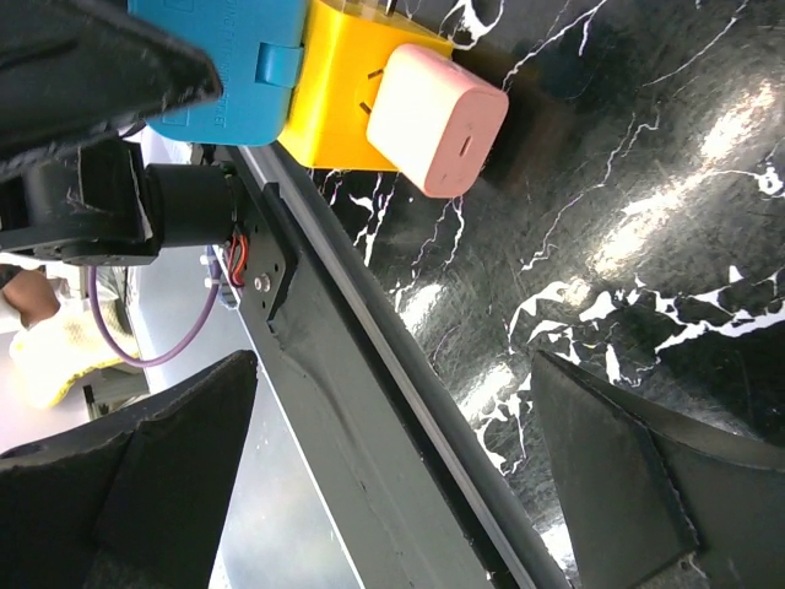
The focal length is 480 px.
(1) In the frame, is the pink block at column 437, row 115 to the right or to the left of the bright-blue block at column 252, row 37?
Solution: right
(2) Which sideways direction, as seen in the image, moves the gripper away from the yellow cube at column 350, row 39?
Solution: right
